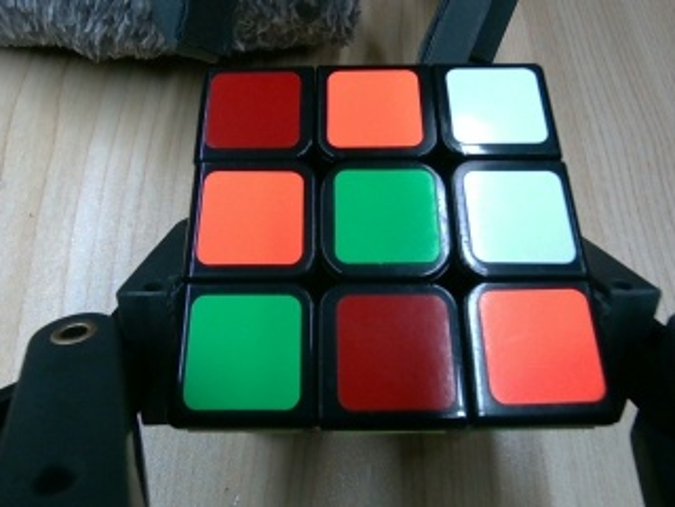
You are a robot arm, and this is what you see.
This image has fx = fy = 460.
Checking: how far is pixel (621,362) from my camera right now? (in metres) 0.064 m
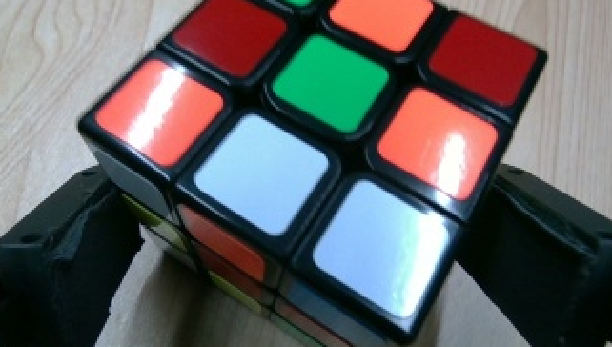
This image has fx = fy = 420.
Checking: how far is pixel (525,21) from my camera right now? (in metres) 0.161 m
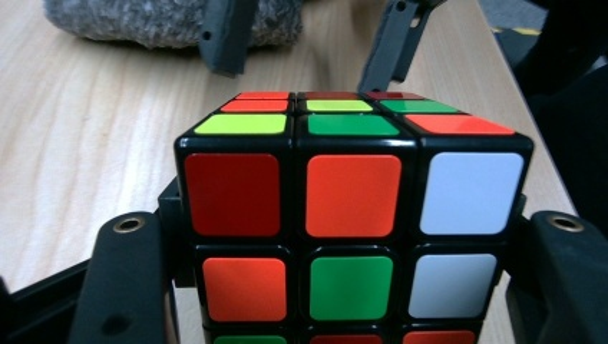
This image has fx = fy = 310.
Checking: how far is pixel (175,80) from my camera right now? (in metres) 0.173 m
